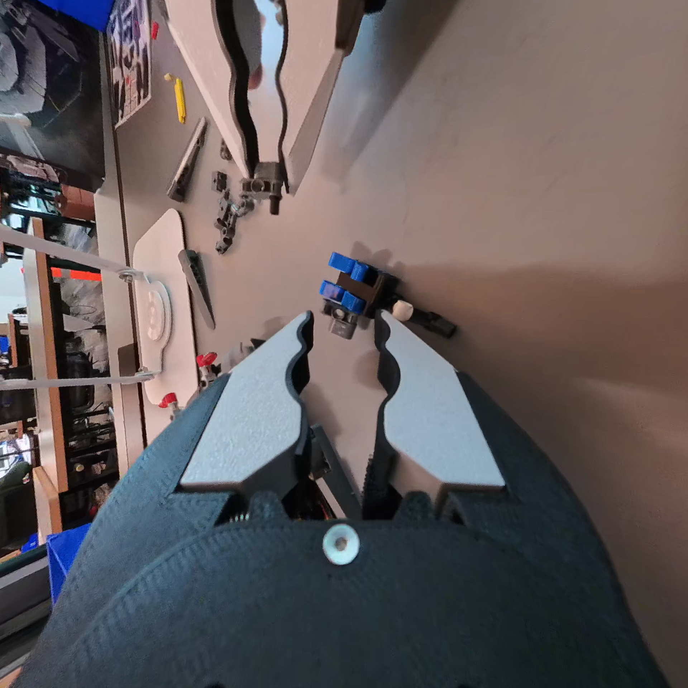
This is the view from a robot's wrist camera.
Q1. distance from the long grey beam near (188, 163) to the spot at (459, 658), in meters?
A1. roughly 0.380 meters

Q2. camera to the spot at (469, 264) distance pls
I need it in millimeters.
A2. roughly 134 millimeters

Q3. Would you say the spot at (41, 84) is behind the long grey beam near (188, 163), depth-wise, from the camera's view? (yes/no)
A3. yes

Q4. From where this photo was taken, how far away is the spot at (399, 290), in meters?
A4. roughly 0.157 meters

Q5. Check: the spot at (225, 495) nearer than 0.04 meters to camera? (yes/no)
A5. no

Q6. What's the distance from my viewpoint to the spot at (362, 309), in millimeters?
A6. roughly 156 millimeters

